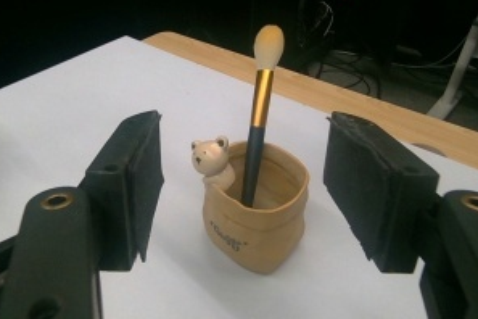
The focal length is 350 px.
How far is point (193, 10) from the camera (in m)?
1.603
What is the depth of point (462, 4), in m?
1.512
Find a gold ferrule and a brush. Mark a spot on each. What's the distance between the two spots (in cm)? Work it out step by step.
Gold ferrule: pixel (264, 73), depth ≈ 27.5 cm
Brush: pixel (269, 41), depth ≈ 27.1 cm
Offset across the image ≈ 2.5 cm
Depth offset = 27.5 - 27.1 = 0.4 cm
Straight-line distance = √(offset across the image² + depth offset²) = √(2.5² + 0.4²) = 2.5 cm
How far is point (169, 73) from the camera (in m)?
0.556
